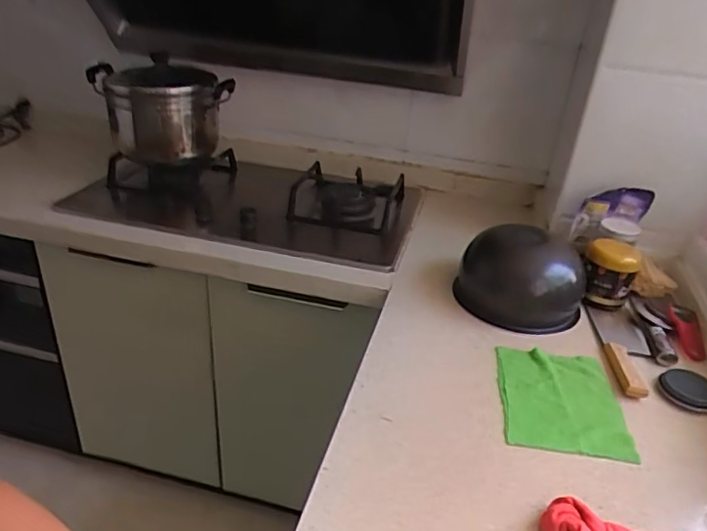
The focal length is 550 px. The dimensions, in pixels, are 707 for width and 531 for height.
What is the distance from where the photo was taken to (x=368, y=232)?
118.4 cm

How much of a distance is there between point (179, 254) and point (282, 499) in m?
0.70

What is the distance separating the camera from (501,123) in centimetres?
131.9

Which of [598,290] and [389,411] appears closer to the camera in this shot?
[389,411]

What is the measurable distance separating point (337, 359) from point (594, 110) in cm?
72.2

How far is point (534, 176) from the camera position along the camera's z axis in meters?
1.39

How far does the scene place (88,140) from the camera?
169.8 cm

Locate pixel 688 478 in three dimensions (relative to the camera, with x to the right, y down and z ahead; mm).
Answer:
(416, 265, 688)

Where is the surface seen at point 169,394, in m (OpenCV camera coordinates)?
(-0.457, 0.322, 1.377)

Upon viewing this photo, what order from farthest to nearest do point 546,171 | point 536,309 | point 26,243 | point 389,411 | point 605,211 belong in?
point 546,171 → point 26,243 → point 605,211 → point 536,309 → point 389,411

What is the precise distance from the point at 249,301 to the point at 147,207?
378mm

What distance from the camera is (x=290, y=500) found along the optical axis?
139.4 centimetres

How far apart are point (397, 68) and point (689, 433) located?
2.888ft

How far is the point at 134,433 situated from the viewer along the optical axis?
55.59 inches

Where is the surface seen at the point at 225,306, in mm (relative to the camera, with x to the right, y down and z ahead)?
(-276, 89, 1193)

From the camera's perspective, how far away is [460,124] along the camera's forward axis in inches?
52.52

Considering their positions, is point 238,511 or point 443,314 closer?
point 443,314

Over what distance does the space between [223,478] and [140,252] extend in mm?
664

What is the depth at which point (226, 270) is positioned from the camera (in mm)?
1088

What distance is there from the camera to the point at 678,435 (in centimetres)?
75.1

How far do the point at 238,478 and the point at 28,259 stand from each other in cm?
72.9

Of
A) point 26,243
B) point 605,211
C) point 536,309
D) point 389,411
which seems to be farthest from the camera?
point 26,243
